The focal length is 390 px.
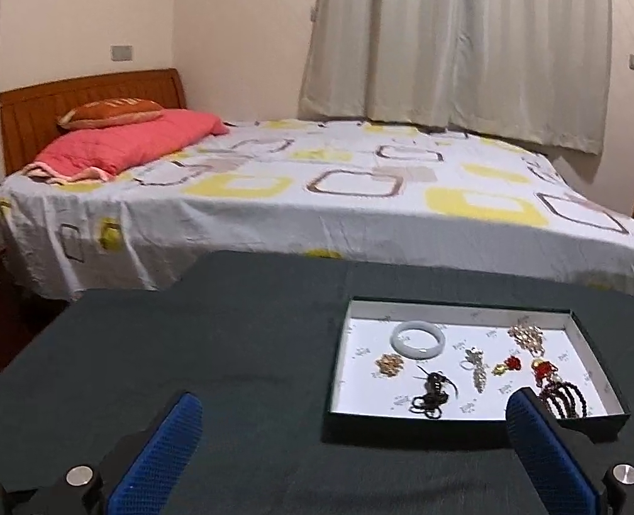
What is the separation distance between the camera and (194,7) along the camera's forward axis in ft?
6.455

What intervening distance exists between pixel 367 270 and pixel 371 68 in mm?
1566

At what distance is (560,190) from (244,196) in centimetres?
91.0

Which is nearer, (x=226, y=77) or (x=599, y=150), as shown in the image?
(x=599, y=150)

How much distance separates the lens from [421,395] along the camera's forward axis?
39.6cm

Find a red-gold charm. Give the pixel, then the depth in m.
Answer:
(509, 364), 0.423 m

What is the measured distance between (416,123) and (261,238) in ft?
4.814

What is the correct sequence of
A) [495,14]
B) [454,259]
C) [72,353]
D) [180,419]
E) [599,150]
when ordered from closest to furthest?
[180,419] < [72,353] < [454,259] < [495,14] < [599,150]

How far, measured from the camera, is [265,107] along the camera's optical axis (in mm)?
2163

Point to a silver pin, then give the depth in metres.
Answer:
(475, 364), 0.434 metres

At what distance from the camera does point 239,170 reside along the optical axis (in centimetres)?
107.3

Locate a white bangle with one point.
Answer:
[419,339]

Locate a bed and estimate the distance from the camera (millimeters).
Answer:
[323,209], 771 millimeters

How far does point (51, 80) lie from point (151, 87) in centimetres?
70.5

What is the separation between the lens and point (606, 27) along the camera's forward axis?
138.0 centimetres

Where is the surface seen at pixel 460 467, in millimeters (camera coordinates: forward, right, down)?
(306, 131, 196)

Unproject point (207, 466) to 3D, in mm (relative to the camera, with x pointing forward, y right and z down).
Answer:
(316, -108, 193)

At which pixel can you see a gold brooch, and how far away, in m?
(390,364), 0.443 m

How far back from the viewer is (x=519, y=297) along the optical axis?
60.0 centimetres

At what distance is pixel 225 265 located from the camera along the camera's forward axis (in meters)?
0.717

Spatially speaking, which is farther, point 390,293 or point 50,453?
point 390,293

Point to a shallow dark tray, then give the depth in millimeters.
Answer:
(471, 433), 322 millimeters

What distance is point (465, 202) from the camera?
30.95 inches
